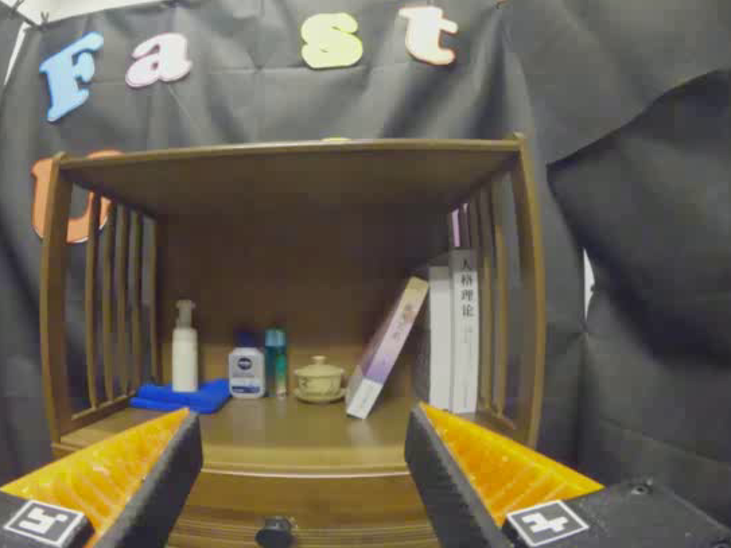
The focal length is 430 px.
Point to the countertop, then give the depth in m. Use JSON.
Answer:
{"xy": [299, 424], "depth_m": 0.566}

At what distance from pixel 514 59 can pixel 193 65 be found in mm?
1040

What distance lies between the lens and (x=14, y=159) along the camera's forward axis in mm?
920

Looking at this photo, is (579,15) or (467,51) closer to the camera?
(579,15)

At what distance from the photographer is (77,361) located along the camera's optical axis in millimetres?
912

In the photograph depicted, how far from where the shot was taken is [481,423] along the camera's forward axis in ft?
1.757

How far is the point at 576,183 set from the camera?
102.2 cm

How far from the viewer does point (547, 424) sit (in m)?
1.102

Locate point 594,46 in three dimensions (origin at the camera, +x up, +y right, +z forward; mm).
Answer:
(632, 610, 832)

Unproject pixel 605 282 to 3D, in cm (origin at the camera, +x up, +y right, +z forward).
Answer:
(-3.6, 62.5, 99.9)

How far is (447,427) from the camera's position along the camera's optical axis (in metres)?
0.140

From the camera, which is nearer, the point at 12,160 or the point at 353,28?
the point at 12,160

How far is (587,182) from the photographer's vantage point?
980mm

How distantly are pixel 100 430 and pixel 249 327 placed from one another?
0.352 m

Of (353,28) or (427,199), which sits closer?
(427,199)

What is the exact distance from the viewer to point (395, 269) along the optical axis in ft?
2.517

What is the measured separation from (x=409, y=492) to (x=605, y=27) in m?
1.149

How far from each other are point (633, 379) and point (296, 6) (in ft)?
5.238
